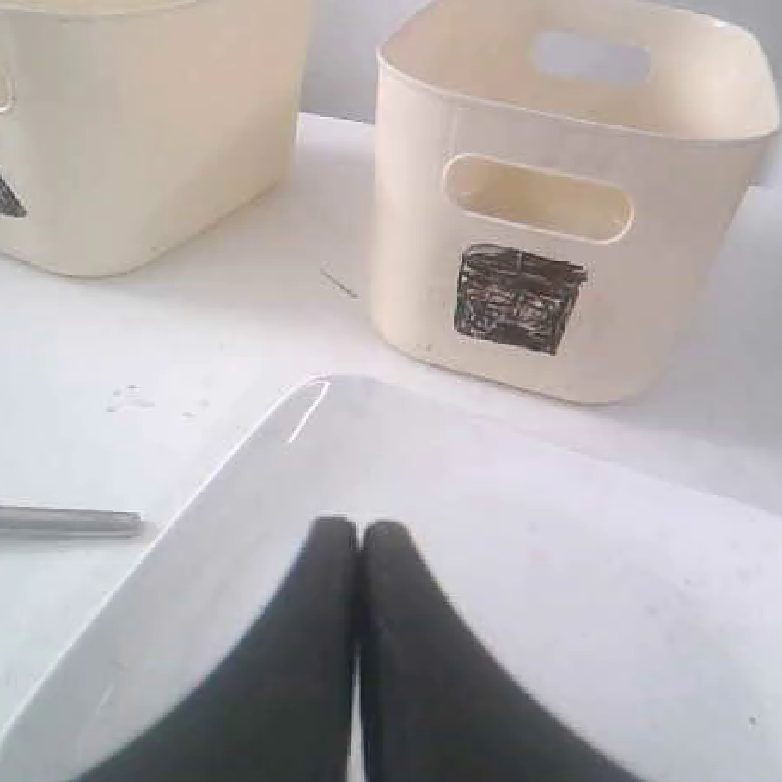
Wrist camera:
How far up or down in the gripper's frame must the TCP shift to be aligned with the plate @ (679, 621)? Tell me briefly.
You'd move 13.5 centimetres down.
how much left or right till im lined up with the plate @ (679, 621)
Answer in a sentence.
Centering the tool tip on the plate @ (679, 621) calls for a sideways translation of 12.2 centimetres right.
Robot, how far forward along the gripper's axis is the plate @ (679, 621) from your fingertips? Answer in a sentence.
The forward distance from the fingertips along the approach axis to the plate @ (679, 621) is 16.1 centimetres.
